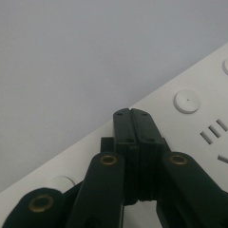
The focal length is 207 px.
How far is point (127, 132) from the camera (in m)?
0.082
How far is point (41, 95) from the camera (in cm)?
15.8
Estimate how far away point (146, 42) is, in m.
0.180
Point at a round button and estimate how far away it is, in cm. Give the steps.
Pixel: (186, 102)
Edges: (177, 93), (196, 111)
Size in the image = sqrt((196 - 177)^2 + (111 - 93)^2) = 26 px
Physical size ≈ 1.4 cm
Distance from the camera = focal length * physical size / size in the image = 207 * 1.4 / 26 = 11.1 cm
